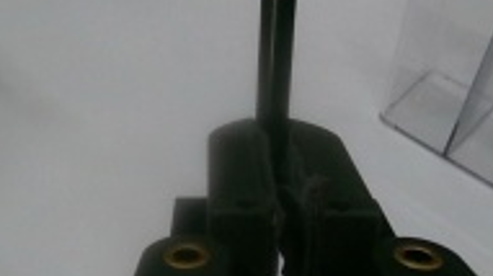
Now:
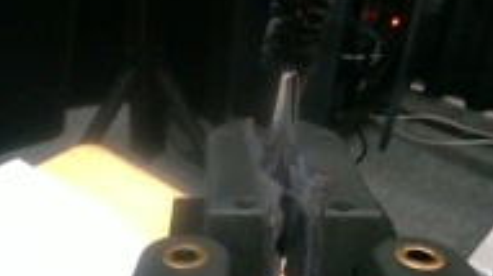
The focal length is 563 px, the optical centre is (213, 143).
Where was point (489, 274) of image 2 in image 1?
out of view
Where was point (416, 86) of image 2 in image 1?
out of view
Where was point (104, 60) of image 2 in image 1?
out of view
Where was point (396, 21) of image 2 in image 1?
out of view
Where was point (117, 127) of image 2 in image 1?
out of view
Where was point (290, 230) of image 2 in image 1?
on the gripper
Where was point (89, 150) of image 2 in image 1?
out of view
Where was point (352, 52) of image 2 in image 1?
out of view
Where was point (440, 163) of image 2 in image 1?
out of view
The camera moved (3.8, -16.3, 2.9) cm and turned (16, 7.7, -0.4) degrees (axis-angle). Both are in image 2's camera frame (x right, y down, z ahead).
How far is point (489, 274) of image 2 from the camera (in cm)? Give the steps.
Same point in image 1: out of view, so can't triangulate
Depth by eye ≈ 133.2 cm
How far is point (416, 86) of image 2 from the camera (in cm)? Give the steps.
Same point in image 1: out of view, so can't triangulate
Depth by eye ≈ 220.4 cm
